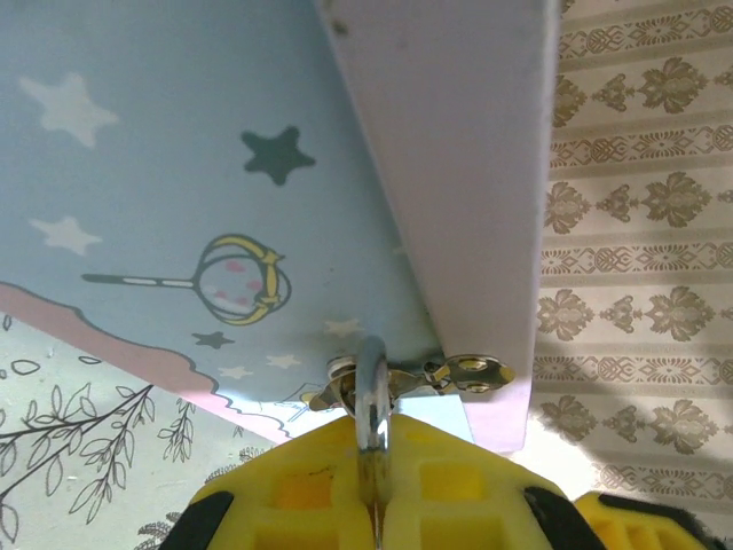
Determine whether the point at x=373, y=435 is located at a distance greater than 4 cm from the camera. yes
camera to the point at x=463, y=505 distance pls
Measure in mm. 60 mm
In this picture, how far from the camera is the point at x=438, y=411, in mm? 107 mm
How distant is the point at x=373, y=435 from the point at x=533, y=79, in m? 0.047 m
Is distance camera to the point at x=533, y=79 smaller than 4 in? yes
